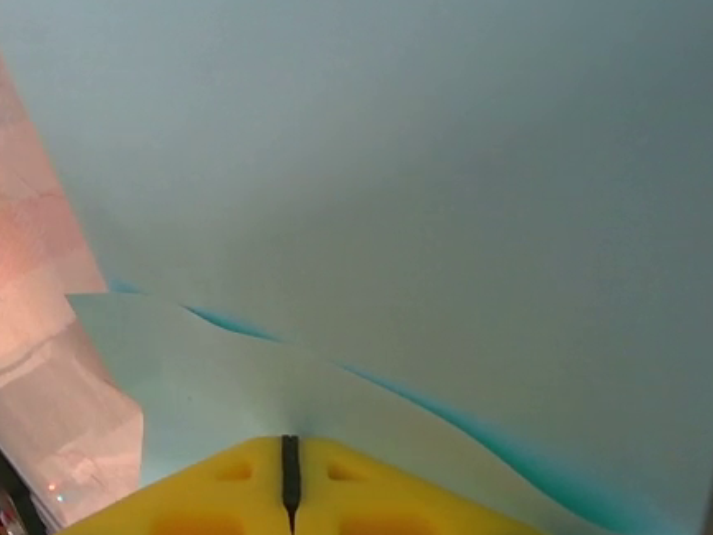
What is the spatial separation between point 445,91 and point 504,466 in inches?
1.45

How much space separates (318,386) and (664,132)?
2.06 inches

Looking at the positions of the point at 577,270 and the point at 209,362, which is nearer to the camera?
the point at 577,270

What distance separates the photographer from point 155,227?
9.5 cm

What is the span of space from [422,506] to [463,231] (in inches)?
1.32

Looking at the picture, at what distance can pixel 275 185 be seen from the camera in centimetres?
7.0

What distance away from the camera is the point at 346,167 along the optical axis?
6.1cm

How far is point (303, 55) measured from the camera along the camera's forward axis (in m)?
0.058

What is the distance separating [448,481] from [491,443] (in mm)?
12

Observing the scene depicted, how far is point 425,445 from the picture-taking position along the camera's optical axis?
0.239 ft

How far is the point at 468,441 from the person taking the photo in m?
0.067

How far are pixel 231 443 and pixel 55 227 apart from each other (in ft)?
0.193

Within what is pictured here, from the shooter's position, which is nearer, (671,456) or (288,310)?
(671,456)

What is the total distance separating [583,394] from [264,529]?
0.034 metres

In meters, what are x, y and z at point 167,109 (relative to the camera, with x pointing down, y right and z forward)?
(-0.020, -0.023, 0.077)

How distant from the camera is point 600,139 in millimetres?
45

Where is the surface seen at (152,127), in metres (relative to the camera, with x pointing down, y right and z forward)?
(-0.018, -0.027, 0.082)

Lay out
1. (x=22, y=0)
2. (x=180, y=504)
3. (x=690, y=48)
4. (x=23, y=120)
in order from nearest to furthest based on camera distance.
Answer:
(x=690, y=48) → (x=180, y=504) → (x=22, y=0) → (x=23, y=120)

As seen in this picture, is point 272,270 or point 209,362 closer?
point 272,270

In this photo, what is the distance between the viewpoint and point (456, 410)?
6.7 centimetres

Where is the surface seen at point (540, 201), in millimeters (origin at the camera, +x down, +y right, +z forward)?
(-5, 14, 50)

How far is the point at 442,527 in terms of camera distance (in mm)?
69

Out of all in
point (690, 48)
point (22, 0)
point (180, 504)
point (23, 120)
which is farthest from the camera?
point (23, 120)
